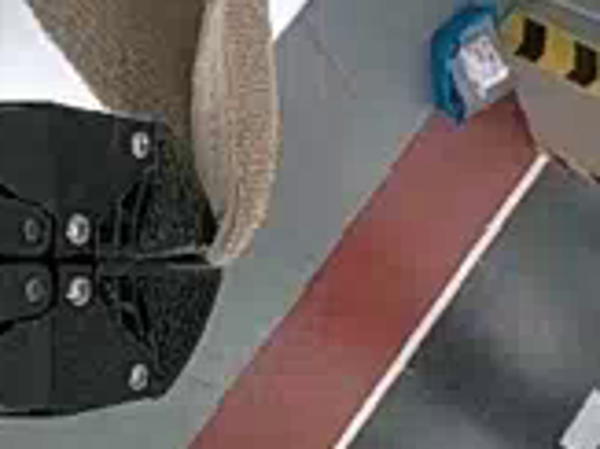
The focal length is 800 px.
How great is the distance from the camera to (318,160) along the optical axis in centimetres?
210.0

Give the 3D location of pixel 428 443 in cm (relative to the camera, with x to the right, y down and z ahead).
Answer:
(62.2, 106.1, 380.2)

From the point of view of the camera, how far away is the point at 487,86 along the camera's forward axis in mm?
2230

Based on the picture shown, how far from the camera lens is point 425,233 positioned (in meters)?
2.731

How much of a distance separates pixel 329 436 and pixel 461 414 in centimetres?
126.2

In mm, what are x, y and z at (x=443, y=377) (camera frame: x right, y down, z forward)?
(643, 685, 3522)

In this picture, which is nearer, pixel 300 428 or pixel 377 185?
pixel 377 185

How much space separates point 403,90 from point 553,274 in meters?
2.121

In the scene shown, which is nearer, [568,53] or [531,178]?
[568,53]

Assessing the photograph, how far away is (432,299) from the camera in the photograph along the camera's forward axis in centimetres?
303.7

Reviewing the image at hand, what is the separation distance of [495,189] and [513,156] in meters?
0.144

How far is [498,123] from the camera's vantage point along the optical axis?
2730mm

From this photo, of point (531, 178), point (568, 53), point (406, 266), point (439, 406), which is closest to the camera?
point (568, 53)

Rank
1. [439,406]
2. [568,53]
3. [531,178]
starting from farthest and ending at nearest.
[439,406] → [531,178] → [568,53]

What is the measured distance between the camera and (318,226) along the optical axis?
2247 mm

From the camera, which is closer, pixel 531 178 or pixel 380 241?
pixel 380 241

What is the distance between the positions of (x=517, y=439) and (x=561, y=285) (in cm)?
141.8

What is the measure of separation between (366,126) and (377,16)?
31.3 centimetres

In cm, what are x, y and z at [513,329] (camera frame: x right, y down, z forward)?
(108.1, 53.4, 393.8)

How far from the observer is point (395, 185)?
2444mm

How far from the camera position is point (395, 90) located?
2.192 metres

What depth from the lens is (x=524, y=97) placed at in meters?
2.654

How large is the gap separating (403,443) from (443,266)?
1013mm
